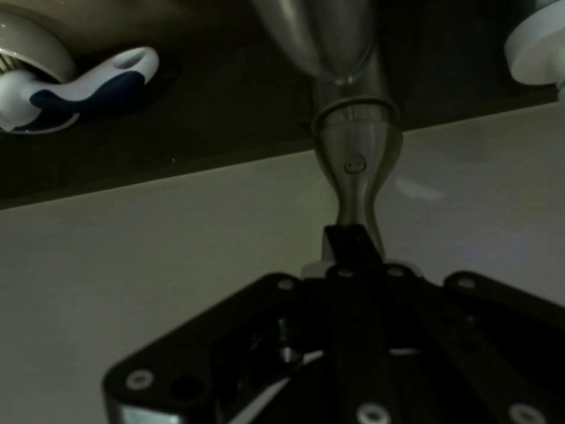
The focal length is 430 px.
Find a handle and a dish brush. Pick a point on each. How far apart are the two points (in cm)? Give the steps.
Handle: at (109, 84), depth ≈ 34.9 cm
Dish brush: at (5, 95), depth ≈ 34.6 cm
Difference in the image plane ≈ 8.3 cm
Depth difference = 34.9 − 34.6 = 0.3 cm
Straight-line distance = √(difference in the image plane² + depth difference²) = √(8.3² + 0.3²) = 8.3 cm
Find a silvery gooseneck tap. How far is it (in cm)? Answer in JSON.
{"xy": [321, 30], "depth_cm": 11.6}
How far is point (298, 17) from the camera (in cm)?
10.8
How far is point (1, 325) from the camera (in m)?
0.416
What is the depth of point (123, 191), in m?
0.419
